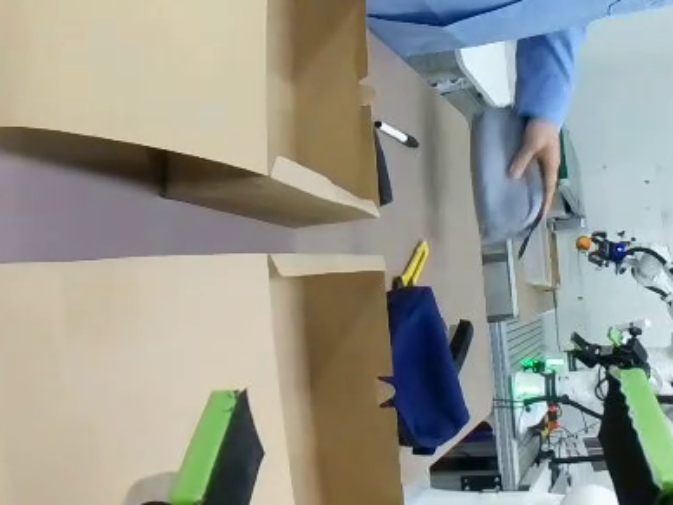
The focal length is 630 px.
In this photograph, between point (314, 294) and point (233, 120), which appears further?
point (314, 294)

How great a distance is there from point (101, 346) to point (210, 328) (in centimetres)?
6.9

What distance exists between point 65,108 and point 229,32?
0.402 feet

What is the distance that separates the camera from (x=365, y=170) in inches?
21.78

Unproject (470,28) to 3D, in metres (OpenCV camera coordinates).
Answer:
(0.168, -0.286, 0.756)

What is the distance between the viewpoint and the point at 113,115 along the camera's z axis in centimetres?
30.5

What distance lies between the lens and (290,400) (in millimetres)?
551

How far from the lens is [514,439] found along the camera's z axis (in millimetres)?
2141

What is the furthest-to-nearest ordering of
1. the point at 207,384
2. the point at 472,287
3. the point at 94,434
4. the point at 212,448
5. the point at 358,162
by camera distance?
the point at 472,287 → the point at 358,162 → the point at 207,384 → the point at 94,434 → the point at 212,448

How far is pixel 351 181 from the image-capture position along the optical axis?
55.9 centimetres

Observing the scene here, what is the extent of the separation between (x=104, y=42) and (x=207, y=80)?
69 mm

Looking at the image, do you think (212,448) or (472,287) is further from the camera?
(472,287)

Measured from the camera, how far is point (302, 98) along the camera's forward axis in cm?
58.5

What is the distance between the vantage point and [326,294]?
0.578 metres

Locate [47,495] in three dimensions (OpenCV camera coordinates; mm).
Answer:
(-132, 108, 248)

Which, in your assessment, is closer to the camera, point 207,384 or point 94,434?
point 94,434

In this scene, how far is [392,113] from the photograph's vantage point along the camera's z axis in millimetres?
837

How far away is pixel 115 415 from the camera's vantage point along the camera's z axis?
28.6 centimetres

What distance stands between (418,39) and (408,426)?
0.499m

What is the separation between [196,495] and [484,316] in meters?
1.102

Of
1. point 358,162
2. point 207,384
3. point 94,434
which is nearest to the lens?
point 94,434

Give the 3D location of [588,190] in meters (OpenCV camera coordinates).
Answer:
(1.364, -0.335, 3.211)

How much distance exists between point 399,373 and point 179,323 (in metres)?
0.414
